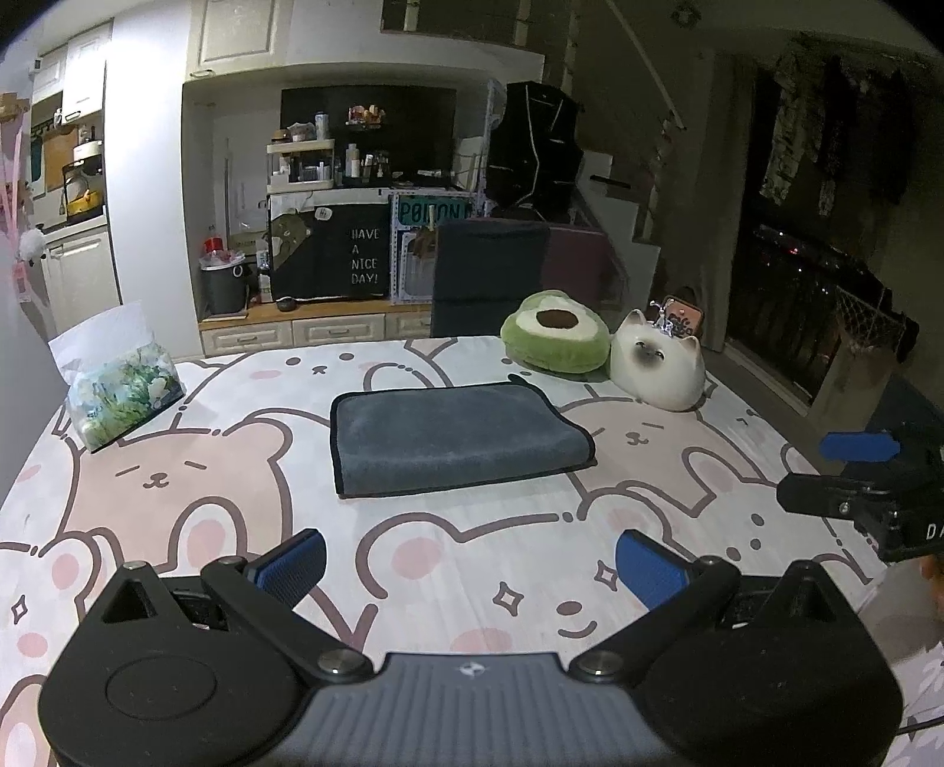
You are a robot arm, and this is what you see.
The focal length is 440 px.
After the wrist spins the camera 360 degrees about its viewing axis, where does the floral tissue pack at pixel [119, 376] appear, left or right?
left
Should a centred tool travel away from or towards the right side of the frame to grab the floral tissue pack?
away from
